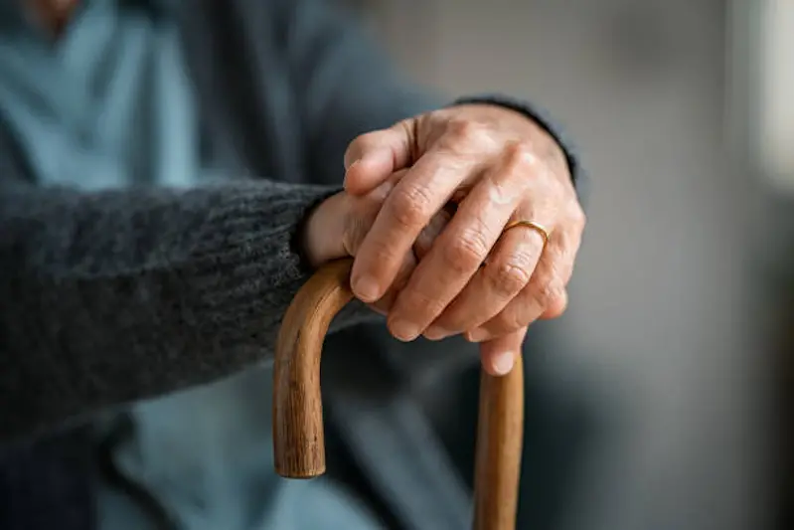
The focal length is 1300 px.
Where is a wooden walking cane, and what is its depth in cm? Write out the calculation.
Pixel: (309, 403)
Edges: (277, 349), (518, 472)
Size in pixels = sqrt((518 - 277)^2 + (472 - 349)^2) = 271 px
Physical size ≈ 12.5 cm
Distance from the camera = focal length * physical size / size in pixels = 1300 * 12.5 / 271 = 60.0 cm
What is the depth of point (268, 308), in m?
0.694
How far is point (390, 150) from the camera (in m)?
0.653
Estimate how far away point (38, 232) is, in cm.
79.5
